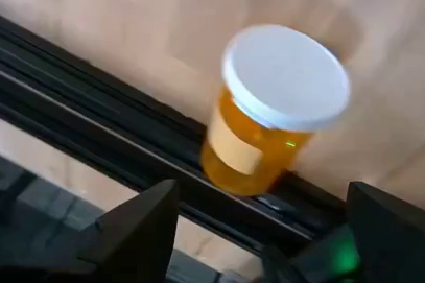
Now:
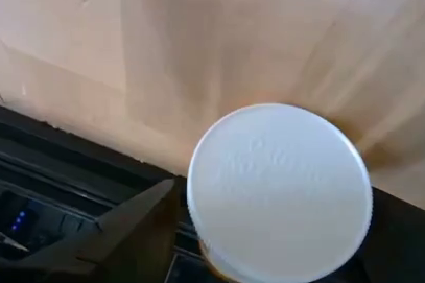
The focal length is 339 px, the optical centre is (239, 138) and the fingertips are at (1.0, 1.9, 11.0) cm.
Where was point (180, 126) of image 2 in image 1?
[206, 58]
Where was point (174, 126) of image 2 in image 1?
[201, 59]
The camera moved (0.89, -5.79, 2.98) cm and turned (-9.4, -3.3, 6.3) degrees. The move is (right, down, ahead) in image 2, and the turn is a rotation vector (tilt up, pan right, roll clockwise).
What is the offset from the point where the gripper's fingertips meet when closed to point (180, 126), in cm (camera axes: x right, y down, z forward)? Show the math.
In image 1: (206, 58)
Lens distortion: small
Corrected for the turn = (206, 58) rotated by (9.4, 3.3, -6.3) degrees = (212, 0)
Shift in y = 0 - 126 = -126 px
Pixels from centre = 0 - 138 = -138 px
Depth = (focal length * move down - pixels from centre * move ahead) / shift = (339 * (-5.79) - (-138) * 2.98) / (-126) = (-1962.81 - (-411.24)) / (-126) = -1551.57 / (-126) = 12.3 cm
Right of the camera = (x - centre x) * depth / focal length = (180 - 239) * 12.3 / 339 = -2.1 cm
Down from the camera = (y - centre y) * depth / focal length = (126 - 138) * 12.3 / 339 = -0.4 cm
Offset = (right, down, depth) - fingertips = (-2.1, -0.4, 12.3) - (1.0, 1.9, 11.0) = (-3.1, -2.3, 1.3) cm
Would the fingertips close on that exact spot? no
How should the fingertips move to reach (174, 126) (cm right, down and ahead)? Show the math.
In image 1: (201, 59)
Lens distortion: small
Corrected for the turn = (201, 59) rotated by (9.4, 3.3, -6.3) degrees = (207, 2)
Shift in y = 2 - 126 = -124 px
Pixels from centre = 2 - 138 = -136 px
Depth = (focal length * move down - pixels from centre * move ahead) / shift = (339 * (-5.79) - (-136) * 2.98) / (-124) = (-1962.81 - (-405.28)) / (-124) = -1557.53 / (-124) = 12.6 cm
Right of the camera = (x - centre x) * depth / focal length = (174 - 239) * 12.6 / 339 = -2.4 cm
Down from the camera = (y - centre y) * depth / focal length = (126 - 138) * 12.6 / 339 = -0.4 cm
Offset = (right, down, depth) - fingertips = (-2.4, -0.4, 12.6) - (1.0, 1.9, 11.0) = (-3.4, -2.3, 1.6) cm
Would the fingertips close on that exact spot? no
